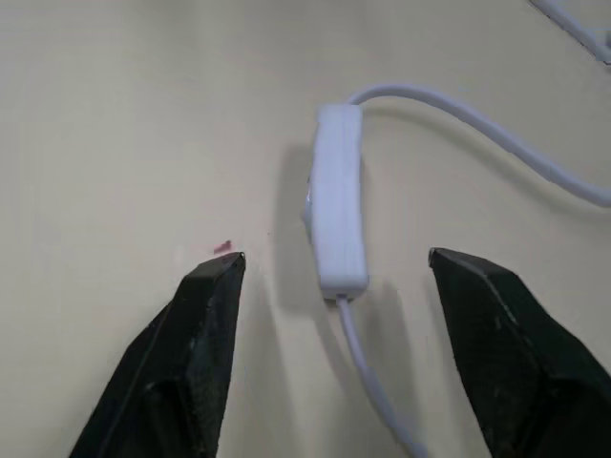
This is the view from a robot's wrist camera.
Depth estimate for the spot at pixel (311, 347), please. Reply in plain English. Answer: 11.8 cm from the camera.
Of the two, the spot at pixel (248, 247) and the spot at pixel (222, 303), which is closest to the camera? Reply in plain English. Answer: The spot at pixel (222, 303) is the nearer one.
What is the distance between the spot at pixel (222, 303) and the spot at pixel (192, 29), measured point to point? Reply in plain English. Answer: I'd say 13.7 cm.
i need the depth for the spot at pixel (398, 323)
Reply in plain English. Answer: I'd say 12.1 cm.
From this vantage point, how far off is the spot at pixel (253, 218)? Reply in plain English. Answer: About 13.4 cm.
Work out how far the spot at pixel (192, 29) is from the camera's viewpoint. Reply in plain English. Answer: 16.4 cm, roughly.
